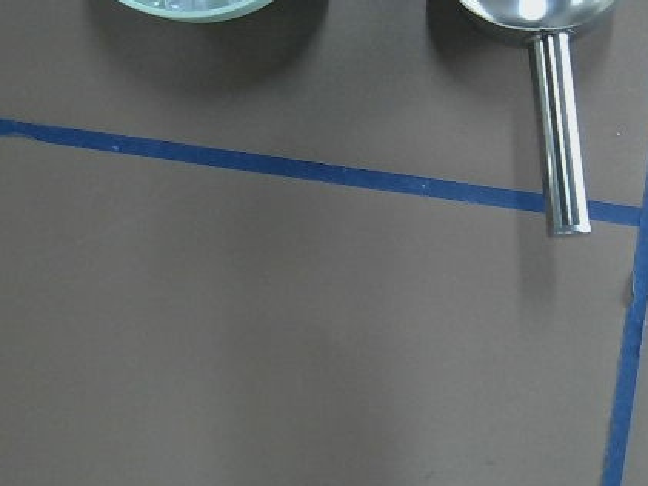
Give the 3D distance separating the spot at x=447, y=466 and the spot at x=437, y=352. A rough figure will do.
2in
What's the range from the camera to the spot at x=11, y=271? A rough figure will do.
16in
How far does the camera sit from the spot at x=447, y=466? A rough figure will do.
15in
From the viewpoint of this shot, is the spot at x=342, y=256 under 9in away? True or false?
False
